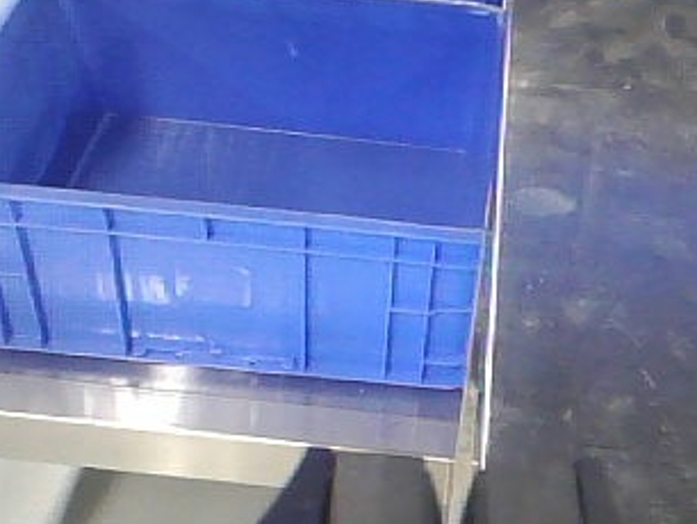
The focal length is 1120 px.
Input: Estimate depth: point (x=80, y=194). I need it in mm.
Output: In this image, the depth of point (x=80, y=194) is roughly 817 mm.
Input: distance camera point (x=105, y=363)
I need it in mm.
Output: The distance from the camera to point (x=105, y=363) is 929 mm.
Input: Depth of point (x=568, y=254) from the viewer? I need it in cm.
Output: Point (x=568, y=254) sits 41.5 cm from the camera.
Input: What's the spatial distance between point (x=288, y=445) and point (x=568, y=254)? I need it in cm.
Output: The distance of point (x=288, y=445) from point (x=568, y=254) is about 48.8 cm.
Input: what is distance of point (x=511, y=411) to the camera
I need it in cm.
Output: The range from the camera to point (x=511, y=411) is 35.5 cm.
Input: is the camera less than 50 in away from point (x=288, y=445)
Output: Yes
